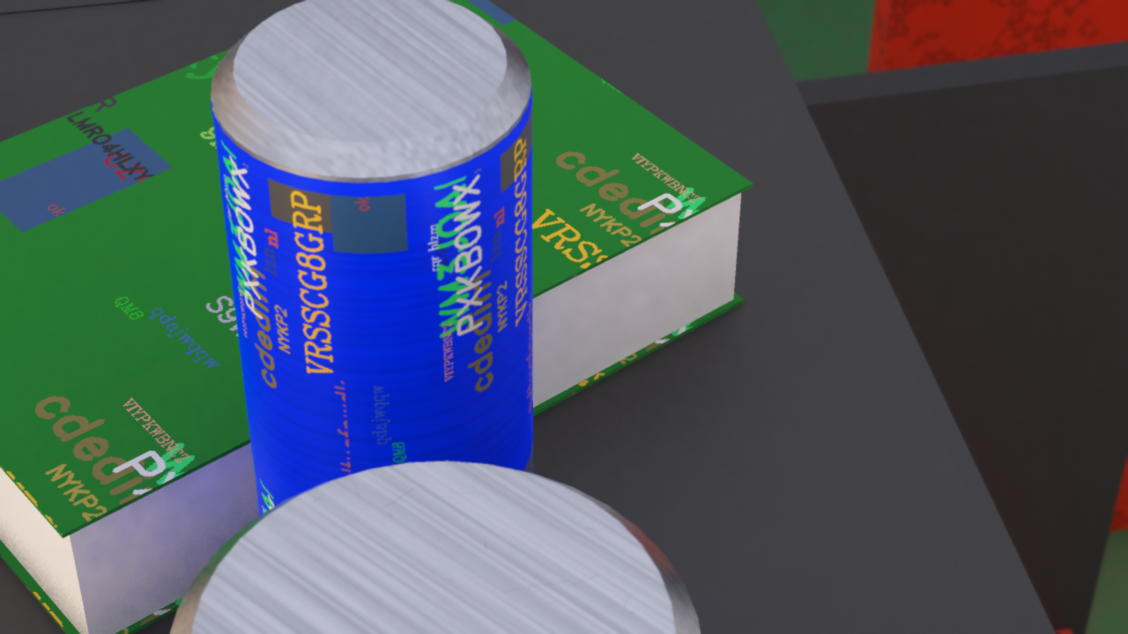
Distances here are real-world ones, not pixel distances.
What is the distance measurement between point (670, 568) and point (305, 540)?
0.052 m

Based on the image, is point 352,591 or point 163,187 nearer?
point 352,591

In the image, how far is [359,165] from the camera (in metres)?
0.347

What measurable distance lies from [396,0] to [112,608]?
0.142 metres

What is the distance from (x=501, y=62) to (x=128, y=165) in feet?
0.554

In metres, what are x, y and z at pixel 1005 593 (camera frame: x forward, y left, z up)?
(0.456, -0.091, -0.057)

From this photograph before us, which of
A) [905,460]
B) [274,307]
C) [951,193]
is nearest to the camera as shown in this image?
[274,307]

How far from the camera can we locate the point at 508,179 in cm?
36.3

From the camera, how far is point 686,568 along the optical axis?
461 mm

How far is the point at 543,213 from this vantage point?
19.47 inches

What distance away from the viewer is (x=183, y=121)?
52.0 cm

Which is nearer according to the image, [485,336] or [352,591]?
[352,591]

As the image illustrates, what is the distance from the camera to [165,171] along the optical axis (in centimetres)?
50.6

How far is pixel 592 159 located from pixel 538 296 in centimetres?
4.8

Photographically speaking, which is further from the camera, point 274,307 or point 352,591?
point 274,307

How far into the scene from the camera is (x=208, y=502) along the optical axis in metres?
0.442

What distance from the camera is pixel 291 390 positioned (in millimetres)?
382

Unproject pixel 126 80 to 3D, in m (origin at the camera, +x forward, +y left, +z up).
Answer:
(0.596, 0.118, 0.064)

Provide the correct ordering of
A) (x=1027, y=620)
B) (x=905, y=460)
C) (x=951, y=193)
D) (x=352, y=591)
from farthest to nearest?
(x=951, y=193) > (x=905, y=460) > (x=1027, y=620) > (x=352, y=591)

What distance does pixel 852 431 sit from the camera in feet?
1.617

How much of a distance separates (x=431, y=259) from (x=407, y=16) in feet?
0.146

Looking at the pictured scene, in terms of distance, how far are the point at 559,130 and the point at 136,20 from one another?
160 mm

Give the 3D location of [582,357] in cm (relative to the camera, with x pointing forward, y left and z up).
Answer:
(49.9, -0.4, -0.9)
